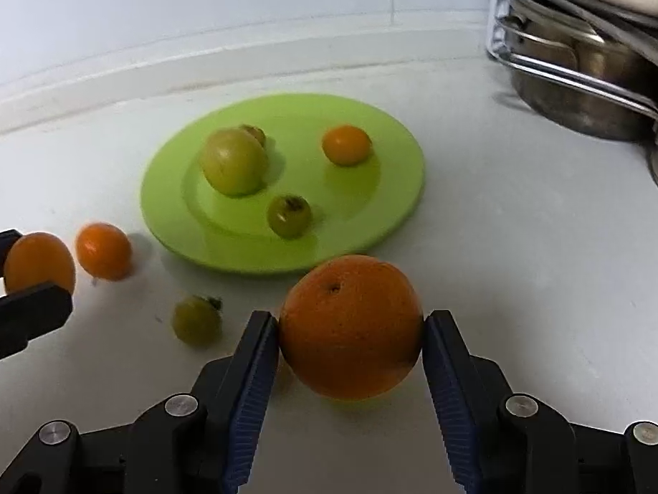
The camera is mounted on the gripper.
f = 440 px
Suppose the fingers open to 20mm. Is the bigger orange at pixel (350, 319) narrow enough to slip between them? No.
Looking from the bigger orange at pixel (350, 319) in the image, is the green plate at pixel (362, 203) up or down? Up.
Which way, closer to the camera or farther from it, must the green plate at pixel (362, 203) be carried to arrive at the bigger orange at pixel (350, 319)? Closer.
